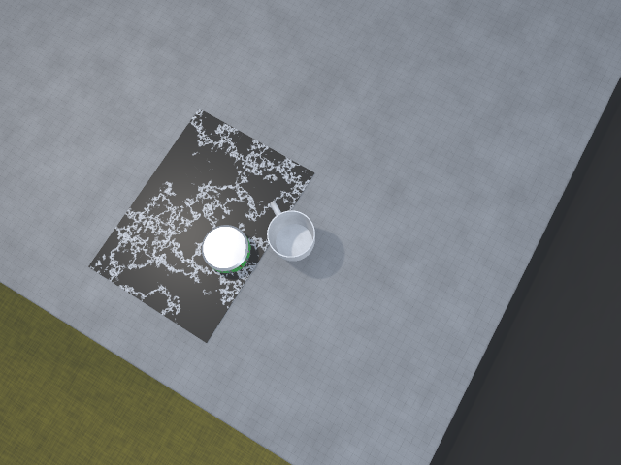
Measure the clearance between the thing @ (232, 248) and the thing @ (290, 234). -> 41 mm
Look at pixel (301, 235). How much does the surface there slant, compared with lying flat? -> 0°
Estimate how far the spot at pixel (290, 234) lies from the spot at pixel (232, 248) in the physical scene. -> 109 mm
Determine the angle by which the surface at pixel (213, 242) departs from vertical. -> 90°
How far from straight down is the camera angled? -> 14°
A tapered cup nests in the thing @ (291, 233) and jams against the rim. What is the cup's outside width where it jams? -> 79 mm
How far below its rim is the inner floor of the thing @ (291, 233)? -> 63 mm
